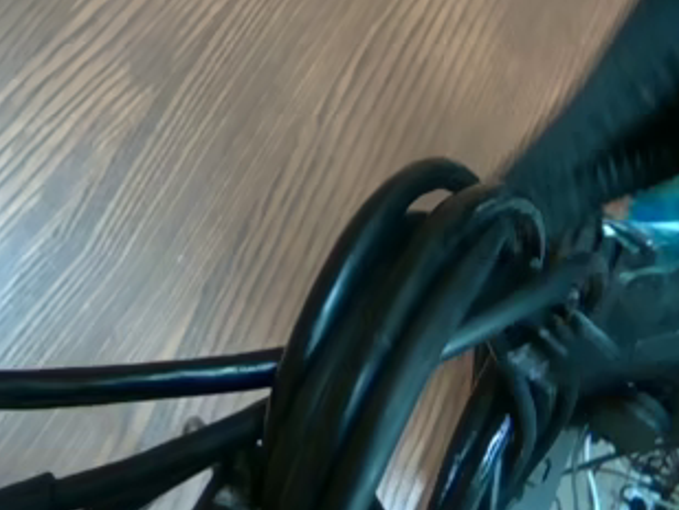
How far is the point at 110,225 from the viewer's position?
0.415 metres

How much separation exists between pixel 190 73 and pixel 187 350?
0.579 ft

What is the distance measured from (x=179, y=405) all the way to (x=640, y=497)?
1480mm

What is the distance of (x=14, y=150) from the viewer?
398 mm

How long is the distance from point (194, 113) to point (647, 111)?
0.356 m

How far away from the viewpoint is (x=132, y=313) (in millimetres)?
412

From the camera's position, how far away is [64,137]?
412 millimetres

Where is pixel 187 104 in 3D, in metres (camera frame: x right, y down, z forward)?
(-0.097, -0.096, 0.449)

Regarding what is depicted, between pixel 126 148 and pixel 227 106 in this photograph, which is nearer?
pixel 126 148

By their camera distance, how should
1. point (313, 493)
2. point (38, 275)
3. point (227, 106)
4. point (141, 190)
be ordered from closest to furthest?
1. point (313, 493)
2. point (38, 275)
3. point (141, 190)
4. point (227, 106)

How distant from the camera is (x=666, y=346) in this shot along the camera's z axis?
13.4 centimetres

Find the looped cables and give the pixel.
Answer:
(359,361)

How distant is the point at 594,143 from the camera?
13.3cm

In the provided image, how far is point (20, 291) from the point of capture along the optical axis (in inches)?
15.23

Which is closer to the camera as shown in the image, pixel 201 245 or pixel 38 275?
pixel 38 275

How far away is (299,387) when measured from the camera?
0.273 feet

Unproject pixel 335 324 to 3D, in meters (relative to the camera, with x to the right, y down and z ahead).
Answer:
(-0.001, 0.008, 0.085)

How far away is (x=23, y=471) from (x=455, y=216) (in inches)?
13.93
